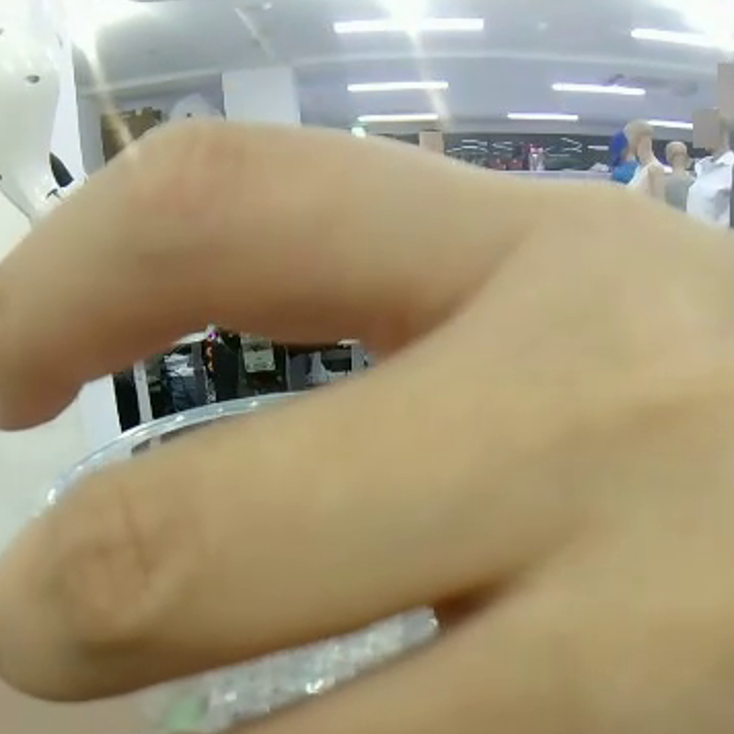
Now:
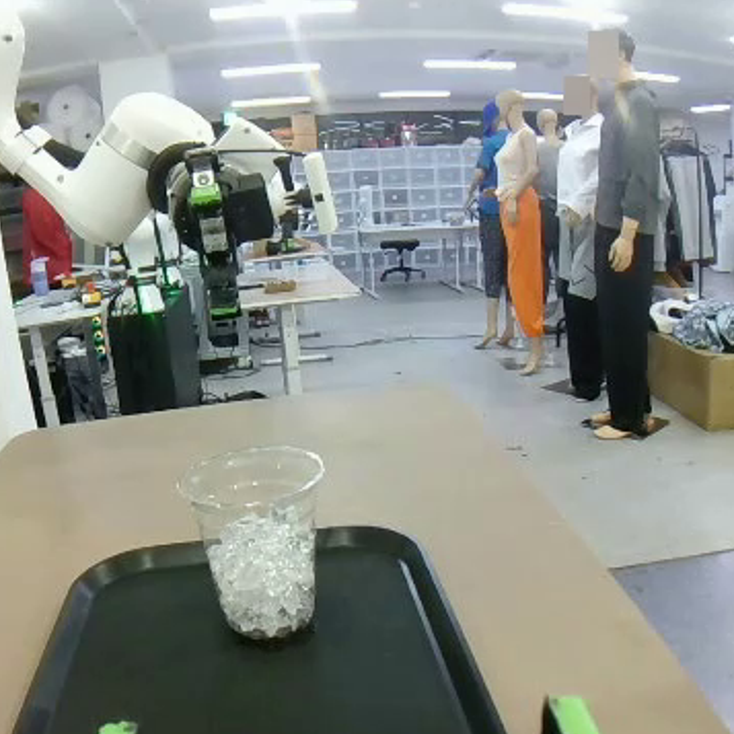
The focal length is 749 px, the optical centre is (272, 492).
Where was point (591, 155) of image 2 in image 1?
[721, 195]
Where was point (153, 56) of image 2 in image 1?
[277, 67]
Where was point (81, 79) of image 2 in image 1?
[206, 87]
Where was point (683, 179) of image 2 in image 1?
out of view
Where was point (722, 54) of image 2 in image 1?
out of view
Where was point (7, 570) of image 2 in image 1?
out of view
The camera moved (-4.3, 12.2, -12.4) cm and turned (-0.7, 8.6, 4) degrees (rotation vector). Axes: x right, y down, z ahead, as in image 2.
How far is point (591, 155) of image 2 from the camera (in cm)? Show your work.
In image 1: (721, 195)
Lens distortion: too large to triangulate
Depth ≈ 320.5 cm
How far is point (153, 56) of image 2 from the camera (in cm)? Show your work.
In image 1: (277, 67)
Lens distortion: too large to triangulate
Depth ≈ 514.9 cm
